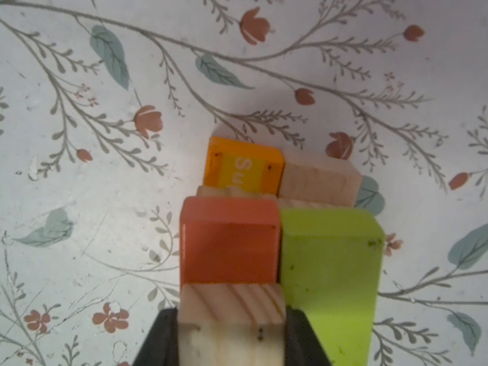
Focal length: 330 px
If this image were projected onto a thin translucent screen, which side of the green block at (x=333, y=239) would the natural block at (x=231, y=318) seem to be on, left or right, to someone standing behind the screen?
right

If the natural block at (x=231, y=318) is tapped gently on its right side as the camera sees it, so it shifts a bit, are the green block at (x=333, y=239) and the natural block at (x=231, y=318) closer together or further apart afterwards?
further apart

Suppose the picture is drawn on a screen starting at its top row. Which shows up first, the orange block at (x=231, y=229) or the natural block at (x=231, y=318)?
the orange block

